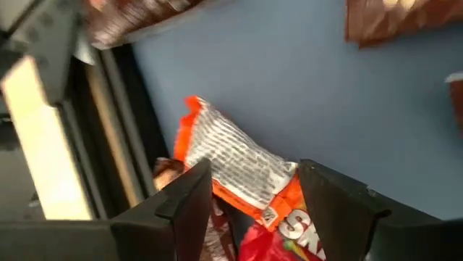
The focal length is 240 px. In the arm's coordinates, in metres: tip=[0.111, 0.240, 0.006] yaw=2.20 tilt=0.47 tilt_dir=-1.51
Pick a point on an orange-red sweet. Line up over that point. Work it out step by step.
Orange-red sweet: pixel (216, 145)
Where the gripper would land: (254, 173)
Offset right in the image ≈ -0.015 m
Offset up in the image ≈ 0.013 m
Image right, in the arm's axes = (cos(yaw), sin(yaw)) = (cos(2.20), sin(2.20)) = (-0.589, 0.808)
Image up, in the arm's axes = (-sin(yaw), cos(yaw)) = (-0.808, -0.589)
Move = offset right * image right + offset up * image up = -0.015 * (-0.589, 0.808) + 0.013 * (-0.808, -0.589) = (-0.002, -0.020) m
Goal = tip + move = (0.111, 0.240) + (-0.002, -0.020) = (0.109, 0.220) m
Length of the move = sqrt((-0.002)^2 + (-0.020)^2) = 0.02010 m
Lined up already (within 0.02 m)? 0.02010 >= 0.02, so no
